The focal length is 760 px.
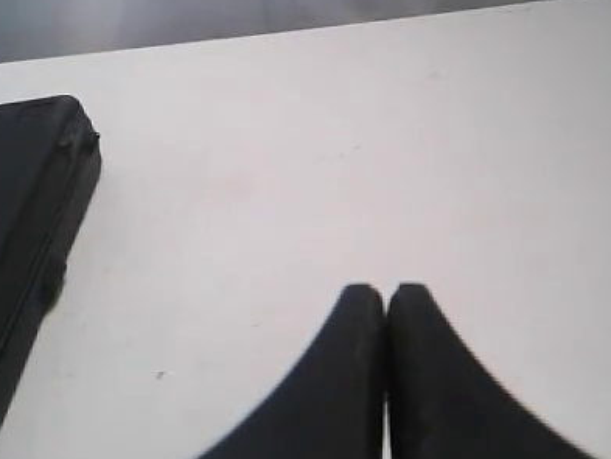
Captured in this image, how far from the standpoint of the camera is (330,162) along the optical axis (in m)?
0.505

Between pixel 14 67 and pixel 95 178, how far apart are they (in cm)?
23.6

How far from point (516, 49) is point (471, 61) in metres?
0.040

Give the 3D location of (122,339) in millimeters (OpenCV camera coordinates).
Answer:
(-93, 56, 408)

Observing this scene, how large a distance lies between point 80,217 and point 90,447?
0.168 meters

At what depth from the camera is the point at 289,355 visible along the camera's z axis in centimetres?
38.0

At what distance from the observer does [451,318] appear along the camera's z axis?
381 millimetres

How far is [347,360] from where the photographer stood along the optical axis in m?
0.093

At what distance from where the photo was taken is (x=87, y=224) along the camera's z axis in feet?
1.611

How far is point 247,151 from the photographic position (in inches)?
20.88

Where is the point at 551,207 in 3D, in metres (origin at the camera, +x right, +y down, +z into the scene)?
(0.142, -0.012, 0.433)

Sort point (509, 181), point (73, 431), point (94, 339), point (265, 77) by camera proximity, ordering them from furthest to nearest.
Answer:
point (265, 77), point (509, 181), point (94, 339), point (73, 431)

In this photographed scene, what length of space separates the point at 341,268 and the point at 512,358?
0.109 m

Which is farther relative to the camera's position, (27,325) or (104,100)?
(104,100)

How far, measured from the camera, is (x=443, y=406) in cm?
8.1

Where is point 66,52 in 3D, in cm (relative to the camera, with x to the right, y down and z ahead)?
(-26.8, -20.0, 88.0)

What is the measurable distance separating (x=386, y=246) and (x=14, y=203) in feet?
0.642

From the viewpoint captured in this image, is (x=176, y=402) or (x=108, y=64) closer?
(x=176, y=402)

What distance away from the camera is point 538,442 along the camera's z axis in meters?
0.072

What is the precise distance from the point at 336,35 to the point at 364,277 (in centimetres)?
31.2

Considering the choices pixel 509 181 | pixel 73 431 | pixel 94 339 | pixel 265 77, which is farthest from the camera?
pixel 265 77

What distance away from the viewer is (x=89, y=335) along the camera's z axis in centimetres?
41.5

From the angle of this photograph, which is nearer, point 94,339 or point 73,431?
point 73,431
